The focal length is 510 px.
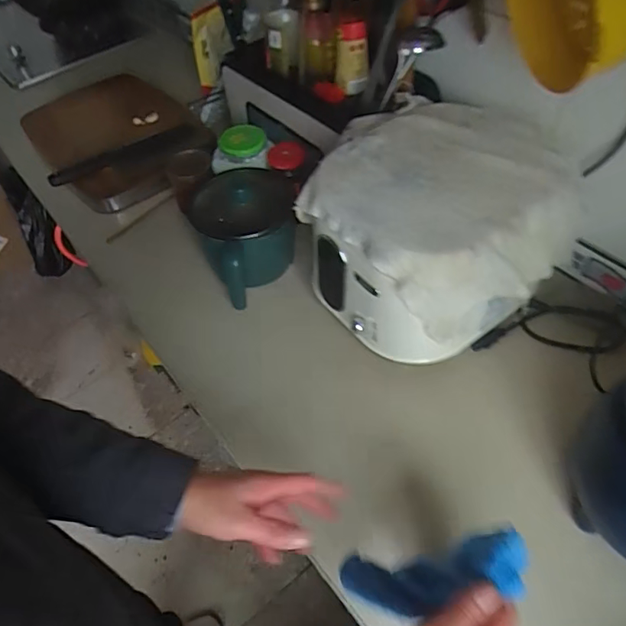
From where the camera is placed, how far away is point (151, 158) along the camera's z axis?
37.04 inches

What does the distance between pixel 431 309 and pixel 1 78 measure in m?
1.45

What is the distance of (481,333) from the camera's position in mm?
709

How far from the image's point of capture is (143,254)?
1.02m

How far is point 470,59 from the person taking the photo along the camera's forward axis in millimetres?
724

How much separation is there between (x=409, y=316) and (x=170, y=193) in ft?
1.77

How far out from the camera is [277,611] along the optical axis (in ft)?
3.95

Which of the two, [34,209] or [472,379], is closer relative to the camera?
[472,379]

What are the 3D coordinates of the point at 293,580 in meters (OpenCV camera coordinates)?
(-0.047, 0.651, 1.225)

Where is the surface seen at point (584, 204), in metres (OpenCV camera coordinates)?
(0.363, -0.145, 0.692)

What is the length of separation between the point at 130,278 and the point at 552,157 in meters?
0.81

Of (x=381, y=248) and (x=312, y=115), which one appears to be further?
(x=312, y=115)

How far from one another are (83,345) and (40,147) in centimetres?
93.1

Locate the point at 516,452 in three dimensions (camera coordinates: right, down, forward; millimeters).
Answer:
(282, 194, 708)

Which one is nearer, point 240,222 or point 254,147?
point 240,222

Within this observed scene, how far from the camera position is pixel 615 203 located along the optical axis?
67.1cm

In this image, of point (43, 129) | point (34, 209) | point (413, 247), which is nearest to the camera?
point (413, 247)

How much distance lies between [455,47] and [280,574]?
3.822 ft

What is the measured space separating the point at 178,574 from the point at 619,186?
124.3 cm

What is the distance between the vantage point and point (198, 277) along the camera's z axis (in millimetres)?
1032

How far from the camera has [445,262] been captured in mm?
546

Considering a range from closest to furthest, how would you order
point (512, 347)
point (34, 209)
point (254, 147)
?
point (512, 347) < point (254, 147) < point (34, 209)

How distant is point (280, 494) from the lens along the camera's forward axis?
17.64 inches
